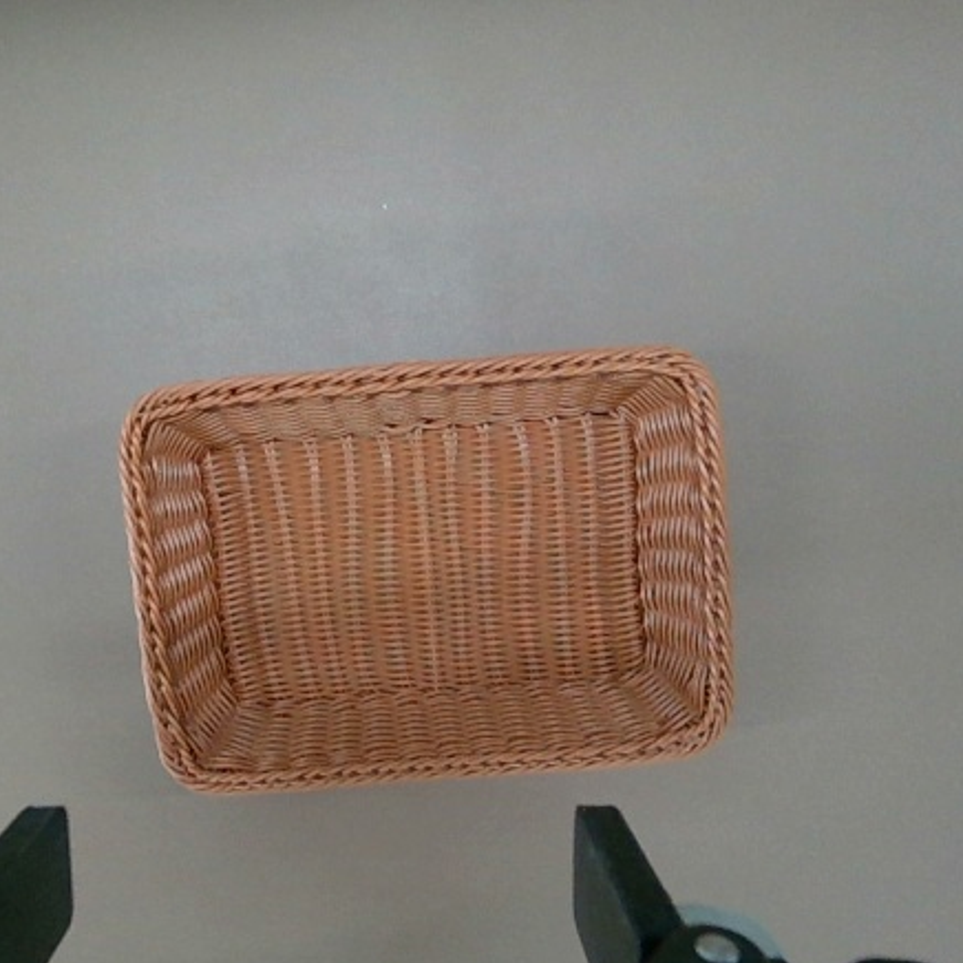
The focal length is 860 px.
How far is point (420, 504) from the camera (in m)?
0.551
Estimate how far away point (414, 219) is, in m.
0.536
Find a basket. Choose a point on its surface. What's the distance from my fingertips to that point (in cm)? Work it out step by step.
Where the fingertips would meet: at (324, 825), depth ~ 16.4 cm
Basket: at (411, 570), depth ~ 55.5 cm
Ahead = object depth - fingertip depth = 55.5 - 16.4 = 39.1 cm
Right of the fingertips ~ 3.2 cm
Down from the fingertips ~ -1.8 cm
Distance = sqrt(ahead**2 + right**2 + down**2) = sqrt(39.1**2 + 3.2**2 + (-1.8)**2) = 39.3 cm
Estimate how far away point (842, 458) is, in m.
0.550
